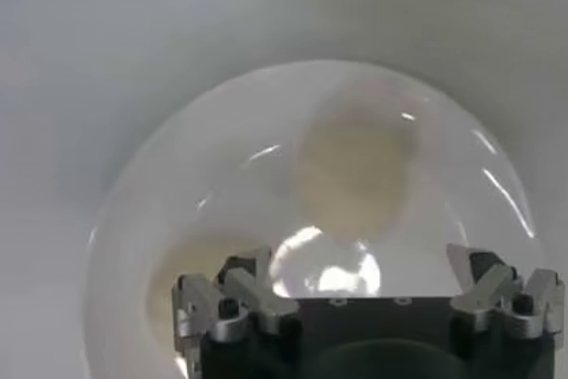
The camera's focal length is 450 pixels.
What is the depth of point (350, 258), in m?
0.317
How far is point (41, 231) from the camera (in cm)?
28.2
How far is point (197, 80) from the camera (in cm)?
29.7
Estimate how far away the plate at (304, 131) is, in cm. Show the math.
Actual size ≈ 27.8 cm
Edge pixels: (87, 279), (491, 136)
Size in pixels = √((491 − 87)² + (279 − 136)²) = 429 px
Distance from the camera = focal length × actual size / size in pixels = 450 × 27.8 / 429 = 29.2 cm
